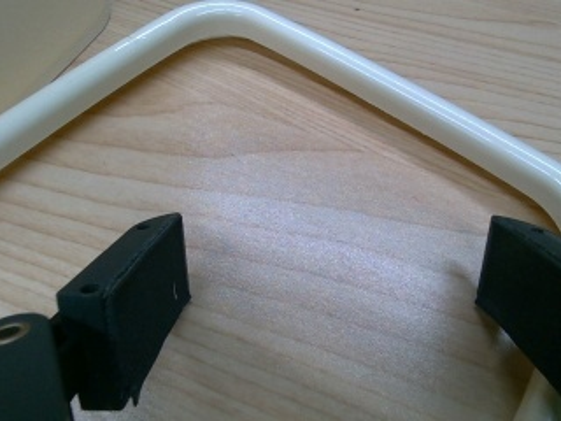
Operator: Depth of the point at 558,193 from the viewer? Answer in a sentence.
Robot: The distance from the camera to the point at 558,193 is 3.5in.
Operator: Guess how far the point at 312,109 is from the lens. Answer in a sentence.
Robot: The estimated depth of the point at 312,109 from the camera is 5.3in.
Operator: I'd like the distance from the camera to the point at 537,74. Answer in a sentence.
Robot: The distance from the camera to the point at 537,74 comes out to 5.5in.
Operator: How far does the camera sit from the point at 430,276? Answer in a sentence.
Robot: The point at 430,276 has a depth from the camera of 4.1in.
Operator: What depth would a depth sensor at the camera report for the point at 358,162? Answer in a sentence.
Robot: From the viewpoint of this photo, the point at 358,162 is 4.8in away.
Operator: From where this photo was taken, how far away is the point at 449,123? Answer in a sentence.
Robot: The range from the camera to the point at 449,123 is 4.5in.
